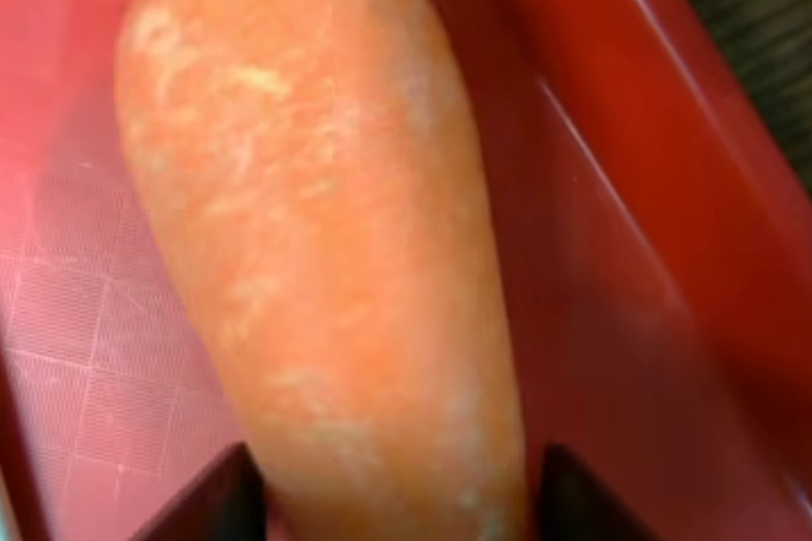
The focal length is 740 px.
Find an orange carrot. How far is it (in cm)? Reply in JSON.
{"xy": [296, 119], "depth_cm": 7.2}
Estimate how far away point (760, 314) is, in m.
0.09
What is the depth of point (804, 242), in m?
0.08
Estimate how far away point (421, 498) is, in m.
0.08
